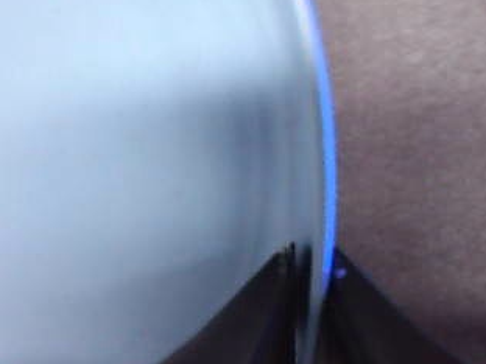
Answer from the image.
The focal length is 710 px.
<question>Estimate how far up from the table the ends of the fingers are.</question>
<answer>10.8 cm</answer>
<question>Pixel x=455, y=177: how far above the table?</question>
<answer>0.0 cm</answer>
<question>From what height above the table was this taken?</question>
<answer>22.4 cm</answer>
